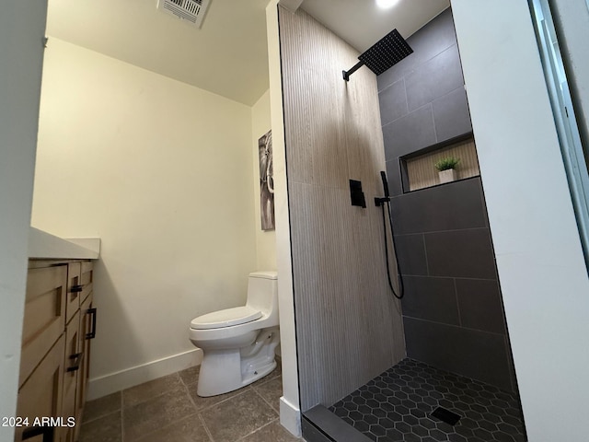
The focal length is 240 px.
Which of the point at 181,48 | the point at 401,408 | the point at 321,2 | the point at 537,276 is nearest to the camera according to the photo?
the point at 537,276

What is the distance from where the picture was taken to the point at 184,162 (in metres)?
2.04

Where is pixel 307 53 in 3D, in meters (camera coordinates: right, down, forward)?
(0.09, -1.07, 1.51)

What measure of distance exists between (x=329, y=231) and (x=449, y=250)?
819 millimetres

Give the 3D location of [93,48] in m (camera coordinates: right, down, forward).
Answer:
(-1.49, -1.28, 1.74)

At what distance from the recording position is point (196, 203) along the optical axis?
2.06 m

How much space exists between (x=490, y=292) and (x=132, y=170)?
2547mm

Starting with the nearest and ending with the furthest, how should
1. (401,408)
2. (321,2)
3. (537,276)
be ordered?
(537,276), (401,408), (321,2)

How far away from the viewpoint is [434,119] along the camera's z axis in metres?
1.63

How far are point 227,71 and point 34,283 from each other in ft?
6.90

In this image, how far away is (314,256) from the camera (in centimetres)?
130

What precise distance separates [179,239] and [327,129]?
1.44 meters

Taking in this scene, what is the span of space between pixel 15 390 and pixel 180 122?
7.17ft

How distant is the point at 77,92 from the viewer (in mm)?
1680

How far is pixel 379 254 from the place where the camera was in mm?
1693

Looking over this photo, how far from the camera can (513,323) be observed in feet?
1.40

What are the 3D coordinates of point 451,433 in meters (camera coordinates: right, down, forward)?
(0.68, 0.92, 1.02)

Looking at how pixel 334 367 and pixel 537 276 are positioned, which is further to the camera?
pixel 334 367

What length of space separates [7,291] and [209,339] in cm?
133

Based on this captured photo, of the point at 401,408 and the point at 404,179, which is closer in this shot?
the point at 401,408

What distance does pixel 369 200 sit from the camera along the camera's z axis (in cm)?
171

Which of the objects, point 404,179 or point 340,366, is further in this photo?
point 404,179

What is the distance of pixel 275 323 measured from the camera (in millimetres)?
1670
